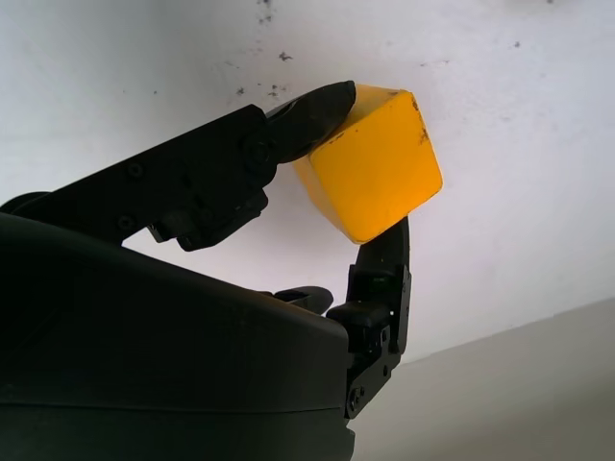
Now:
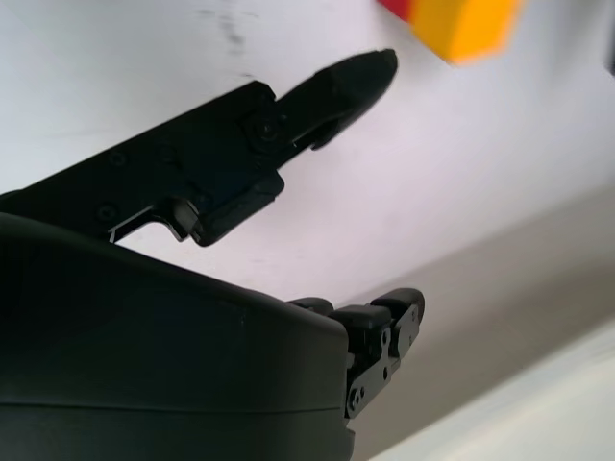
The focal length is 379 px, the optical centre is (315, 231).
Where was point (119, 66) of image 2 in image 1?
[106, 33]
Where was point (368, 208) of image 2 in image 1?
[464, 253]
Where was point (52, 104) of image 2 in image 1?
[15, 87]
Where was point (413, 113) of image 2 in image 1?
[552, 127]
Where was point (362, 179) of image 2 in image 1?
[461, 215]
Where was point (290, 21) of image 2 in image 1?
out of view
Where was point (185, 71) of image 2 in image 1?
[207, 45]
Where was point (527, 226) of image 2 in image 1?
out of view
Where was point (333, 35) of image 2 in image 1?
out of view
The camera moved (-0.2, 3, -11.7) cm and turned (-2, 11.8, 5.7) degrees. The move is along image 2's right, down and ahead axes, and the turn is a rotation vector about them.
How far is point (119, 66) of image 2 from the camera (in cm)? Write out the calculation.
In image 1: (106, 33)
Lens distortion: small
Corrected for the turn = (106, 33) rotated by (2, -11.8, -5.7) degrees = (-41, 12)
Shift in x = -41 − 119 = -160 px
Pixels from centre = -41 − 315 = -356 px
Depth = (focal length × move right − pixels from centre × move ahead) ÷ shift = (379 × (-0.2) − (-356) × (-11.7)) ÷ (-160) = (-75.8 − 4165.2) ÷ (-160) = -4241 ÷ (-160) = 26.5 cm
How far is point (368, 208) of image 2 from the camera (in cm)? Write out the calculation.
In image 1: (464, 253)
Lens distortion: small
Corrected for the turn = (464, 253) rotated by (2, -11.8, -5.7) degrees = (380, 229)
Shift in y = 229 − 208 = 21 px
Pixels from centre = 229 − 231 = -2 px
Depth = (focal length × move down − pixels from centre × move ahead) ÷ shift = (379 × 3 − (-2) × (-11.7)) ÷ 21 = (1137 − 23.4) ÷ 21 = 1113.6 ÷ 21 = 53.0 cm
